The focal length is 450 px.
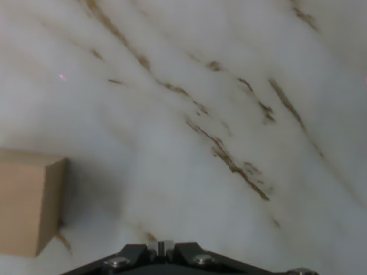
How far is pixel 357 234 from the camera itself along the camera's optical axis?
338mm

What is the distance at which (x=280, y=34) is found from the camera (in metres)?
0.326

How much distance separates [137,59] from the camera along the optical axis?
32.3cm

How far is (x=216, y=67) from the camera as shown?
32.5cm

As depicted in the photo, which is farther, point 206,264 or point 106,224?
point 106,224

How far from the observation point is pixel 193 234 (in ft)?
1.093

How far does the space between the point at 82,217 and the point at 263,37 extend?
187 mm

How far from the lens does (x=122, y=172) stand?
32.8 centimetres

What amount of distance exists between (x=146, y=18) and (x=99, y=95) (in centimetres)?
6.6

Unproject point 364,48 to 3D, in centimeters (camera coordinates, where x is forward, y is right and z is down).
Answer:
(32.9, 13.2, -6.4)

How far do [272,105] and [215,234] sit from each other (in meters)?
0.104

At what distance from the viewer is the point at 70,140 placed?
32.5 cm

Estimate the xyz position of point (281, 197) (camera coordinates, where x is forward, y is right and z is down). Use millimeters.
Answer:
(334, 72, 44)

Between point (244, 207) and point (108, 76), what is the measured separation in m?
0.138

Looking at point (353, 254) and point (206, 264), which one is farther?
point (353, 254)

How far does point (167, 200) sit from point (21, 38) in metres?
0.159

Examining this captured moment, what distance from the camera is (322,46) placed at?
1.076ft

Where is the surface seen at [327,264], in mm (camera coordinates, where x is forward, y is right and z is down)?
(339, 107, 94)

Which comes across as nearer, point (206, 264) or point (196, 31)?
point (206, 264)

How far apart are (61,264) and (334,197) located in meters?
0.207

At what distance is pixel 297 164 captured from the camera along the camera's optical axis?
1.090 feet
